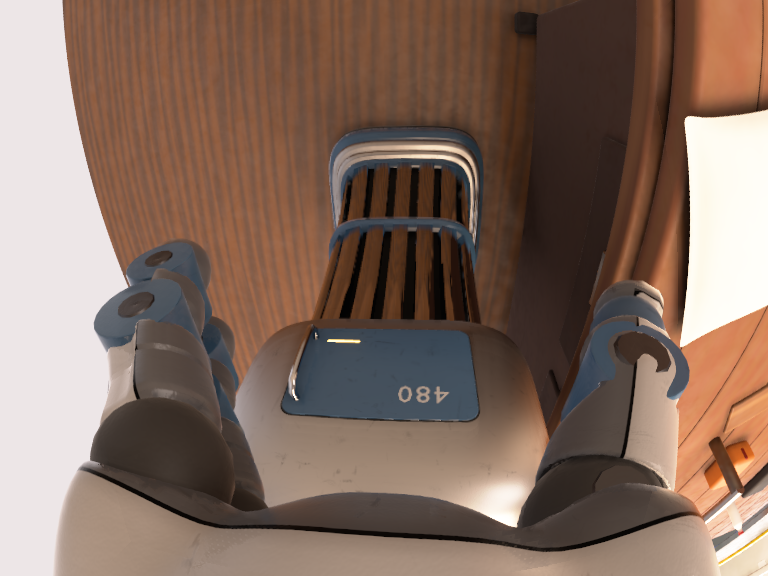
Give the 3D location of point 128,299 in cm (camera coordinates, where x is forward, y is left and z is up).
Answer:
(7.2, 5.9, -0.3)

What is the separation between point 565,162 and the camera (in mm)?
805

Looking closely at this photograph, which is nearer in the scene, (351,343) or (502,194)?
(351,343)

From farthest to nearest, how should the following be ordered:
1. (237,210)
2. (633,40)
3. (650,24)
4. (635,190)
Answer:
1. (237,210)
2. (633,40)
3. (635,190)
4. (650,24)

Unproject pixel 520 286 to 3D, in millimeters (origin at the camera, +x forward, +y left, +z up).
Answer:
(1261, -481, 5)

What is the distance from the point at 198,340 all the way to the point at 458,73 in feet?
3.906

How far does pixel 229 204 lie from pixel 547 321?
1176mm

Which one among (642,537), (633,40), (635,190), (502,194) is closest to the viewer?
(642,537)

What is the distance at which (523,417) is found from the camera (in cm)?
31.7

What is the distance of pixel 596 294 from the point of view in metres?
0.452

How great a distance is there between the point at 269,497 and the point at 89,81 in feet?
5.570

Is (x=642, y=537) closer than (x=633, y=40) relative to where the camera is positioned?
Yes

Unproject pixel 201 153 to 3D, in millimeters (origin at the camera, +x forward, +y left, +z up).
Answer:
(1214, 676, 498)

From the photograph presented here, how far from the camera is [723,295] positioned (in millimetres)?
296

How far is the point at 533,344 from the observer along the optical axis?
3.586 feet

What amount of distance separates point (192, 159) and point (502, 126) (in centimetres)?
111.4

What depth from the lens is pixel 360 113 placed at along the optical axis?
1.116 m

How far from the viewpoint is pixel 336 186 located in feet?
3.424

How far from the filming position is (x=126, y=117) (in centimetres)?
113.1

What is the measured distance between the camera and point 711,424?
0.484 m

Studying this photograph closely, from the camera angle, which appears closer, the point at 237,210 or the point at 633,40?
the point at 633,40

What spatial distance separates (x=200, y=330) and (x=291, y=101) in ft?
4.002

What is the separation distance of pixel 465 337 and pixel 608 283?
0.205 meters
